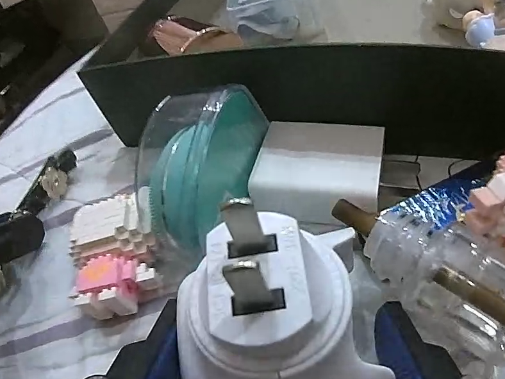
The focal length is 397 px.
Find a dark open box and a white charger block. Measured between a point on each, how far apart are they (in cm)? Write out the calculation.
Dark open box: at (386, 79), depth ≈ 13.7 cm
White charger block: at (322, 169), depth ≈ 14.6 cm
Offset in the image plane ≈ 4.1 cm
Depth offset = 14.6 - 13.7 = 0.9 cm
Distance = √(offset in the image plane² + depth offset²) = √(4.1² + 0.9²) = 4.2 cm
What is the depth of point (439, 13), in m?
0.212
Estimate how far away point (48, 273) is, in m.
0.167
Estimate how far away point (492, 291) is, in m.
0.095
